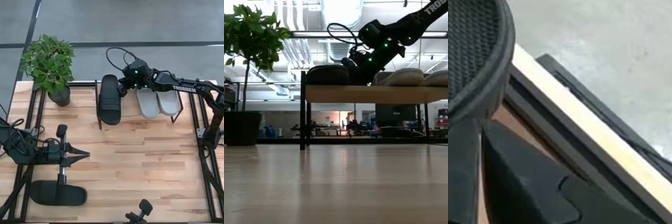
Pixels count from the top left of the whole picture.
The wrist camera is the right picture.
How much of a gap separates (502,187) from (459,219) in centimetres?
2.1

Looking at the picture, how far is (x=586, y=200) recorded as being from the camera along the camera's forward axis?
0.231ft

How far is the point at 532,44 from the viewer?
4.344 ft

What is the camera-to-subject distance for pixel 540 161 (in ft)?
0.273

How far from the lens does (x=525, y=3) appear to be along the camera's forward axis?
139.6 centimetres

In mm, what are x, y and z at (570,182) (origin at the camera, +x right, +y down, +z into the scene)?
(1, 11, 76)

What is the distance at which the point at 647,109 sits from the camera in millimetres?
1282

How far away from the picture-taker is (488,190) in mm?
93

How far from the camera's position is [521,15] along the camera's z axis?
1.373 meters

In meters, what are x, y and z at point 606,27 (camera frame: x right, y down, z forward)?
(0.137, -0.265, 1.399)

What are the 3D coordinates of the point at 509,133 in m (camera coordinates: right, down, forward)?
(-0.011, 0.005, 0.096)

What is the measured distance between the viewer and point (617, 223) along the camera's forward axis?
6.5 centimetres

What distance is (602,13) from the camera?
1423 millimetres
